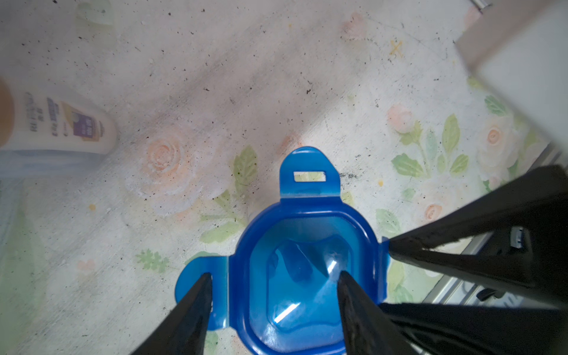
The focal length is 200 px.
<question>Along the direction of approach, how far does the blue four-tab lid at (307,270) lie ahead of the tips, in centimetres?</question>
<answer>0.8 centimetres</answer>
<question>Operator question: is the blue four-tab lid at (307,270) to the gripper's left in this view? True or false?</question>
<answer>false</answer>
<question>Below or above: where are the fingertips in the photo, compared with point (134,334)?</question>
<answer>above</answer>
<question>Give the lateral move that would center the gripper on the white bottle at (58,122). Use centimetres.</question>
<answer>left by 16.0 centimetres</answer>
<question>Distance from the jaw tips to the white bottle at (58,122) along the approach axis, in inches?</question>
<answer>3.2 inches</answer>
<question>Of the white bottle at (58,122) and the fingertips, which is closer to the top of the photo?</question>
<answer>the white bottle at (58,122)</answer>
